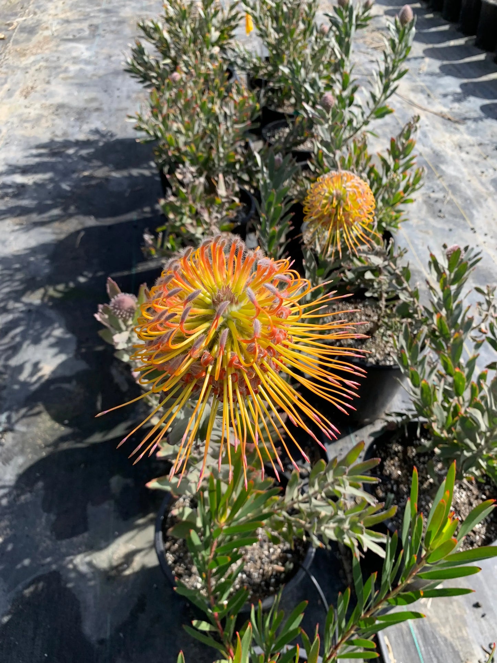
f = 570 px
between the black plastic nursery pot @ (248, 605) and the potted shrub @ (350, 248) which is further from camera potted shrub
What's the spatial distance between the narrow green leaf @ (449, 573) and the black plastic nursery pot @ (248, 605) in m? Digits only. 0.241
Compared with the spot at pixel (221, 155), is the spot at pixel (185, 278) farther from the camera? No
Distance of the narrow green leaf @ (449, 573) from the lens in m? Digits only. 0.405
Who's closer to the camera, the spot at pixel (191, 135) or the spot at pixel (117, 471)? spot at pixel (117, 471)
